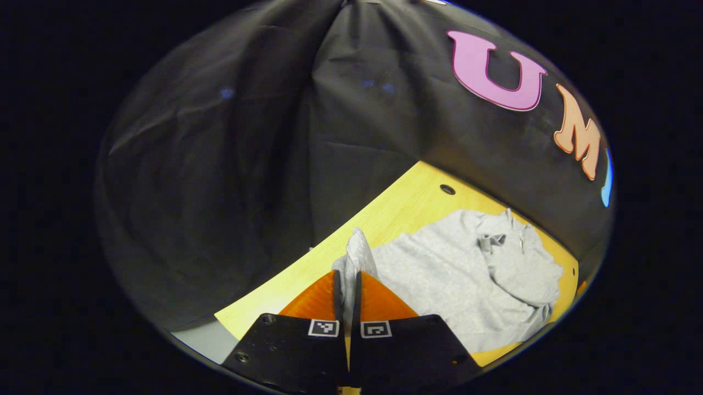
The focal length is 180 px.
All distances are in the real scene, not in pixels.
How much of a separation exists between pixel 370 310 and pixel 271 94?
0.510 metres

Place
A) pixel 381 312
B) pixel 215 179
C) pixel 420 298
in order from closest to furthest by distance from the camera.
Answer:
1. pixel 381 312
2. pixel 420 298
3. pixel 215 179

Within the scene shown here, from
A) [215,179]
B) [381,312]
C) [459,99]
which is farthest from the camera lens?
[459,99]

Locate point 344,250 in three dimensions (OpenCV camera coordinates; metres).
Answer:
(-0.012, 0.091, 0.267)

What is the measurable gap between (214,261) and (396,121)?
0.783 m

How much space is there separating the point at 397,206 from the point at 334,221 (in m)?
0.530

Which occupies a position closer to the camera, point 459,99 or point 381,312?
point 381,312

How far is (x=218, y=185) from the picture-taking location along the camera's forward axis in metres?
0.338

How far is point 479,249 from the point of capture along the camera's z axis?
254mm

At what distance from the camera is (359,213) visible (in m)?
0.346

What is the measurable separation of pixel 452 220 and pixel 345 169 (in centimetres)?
44.4

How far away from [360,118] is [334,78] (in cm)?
18.9

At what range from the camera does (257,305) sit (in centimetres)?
16.7

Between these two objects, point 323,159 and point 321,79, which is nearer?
point 321,79

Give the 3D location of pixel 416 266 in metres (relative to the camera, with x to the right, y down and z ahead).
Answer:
(0.101, 0.117, 0.242)

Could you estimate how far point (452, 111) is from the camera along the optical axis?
0.408 meters

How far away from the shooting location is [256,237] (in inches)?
21.91

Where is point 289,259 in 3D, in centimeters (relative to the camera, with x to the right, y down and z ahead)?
(-32.7, 35.4, 83.0)

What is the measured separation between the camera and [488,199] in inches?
18.37

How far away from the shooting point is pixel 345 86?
46.3cm

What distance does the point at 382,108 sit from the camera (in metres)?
0.498

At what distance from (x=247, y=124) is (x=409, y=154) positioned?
0.530 m

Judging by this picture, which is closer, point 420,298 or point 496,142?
point 420,298
